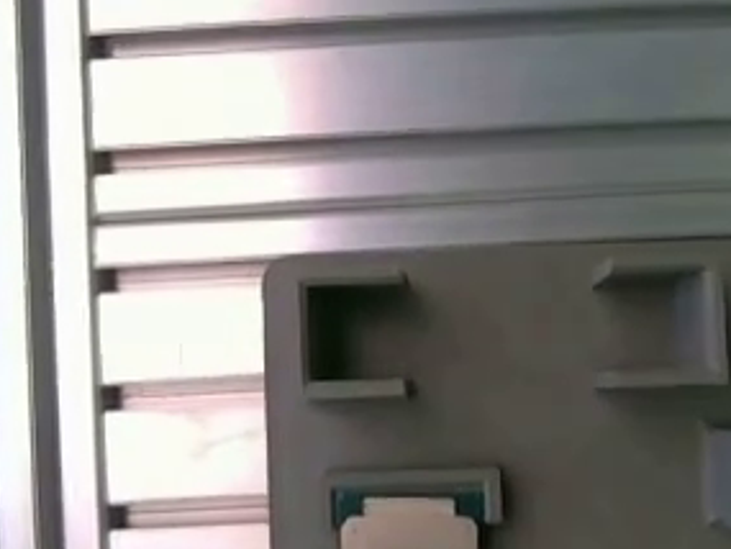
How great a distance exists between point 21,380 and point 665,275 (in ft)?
0.699

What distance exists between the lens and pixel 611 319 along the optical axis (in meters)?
0.330

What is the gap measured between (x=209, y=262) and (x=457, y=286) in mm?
85

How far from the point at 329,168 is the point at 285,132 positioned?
19 mm

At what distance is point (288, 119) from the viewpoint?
0.351 meters

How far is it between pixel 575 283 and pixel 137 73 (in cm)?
16.4

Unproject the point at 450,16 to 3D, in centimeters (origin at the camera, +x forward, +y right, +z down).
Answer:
(35.2, 2.9, -8.7)

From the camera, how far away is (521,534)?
0.324m

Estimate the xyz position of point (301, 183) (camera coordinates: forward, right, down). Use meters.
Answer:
(0.350, -0.021, -0.030)

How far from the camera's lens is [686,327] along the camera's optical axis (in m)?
0.317

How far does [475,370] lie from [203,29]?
149 millimetres

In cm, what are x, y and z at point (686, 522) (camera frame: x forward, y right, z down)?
(32.1, 10.5, 8.1)

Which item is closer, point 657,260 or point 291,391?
point 657,260

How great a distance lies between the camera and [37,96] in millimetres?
360

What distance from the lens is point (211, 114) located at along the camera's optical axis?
35.4cm

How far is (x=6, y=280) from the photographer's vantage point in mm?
351

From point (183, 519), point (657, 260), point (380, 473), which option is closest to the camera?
point (657, 260)

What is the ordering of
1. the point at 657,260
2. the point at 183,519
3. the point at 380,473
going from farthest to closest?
1. the point at 183,519
2. the point at 380,473
3. the point at 657,260

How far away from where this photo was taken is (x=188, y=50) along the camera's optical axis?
35.8 cm

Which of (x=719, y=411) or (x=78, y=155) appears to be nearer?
(x=719, y=411)

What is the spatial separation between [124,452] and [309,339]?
88mm

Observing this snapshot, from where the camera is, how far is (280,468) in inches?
13.04
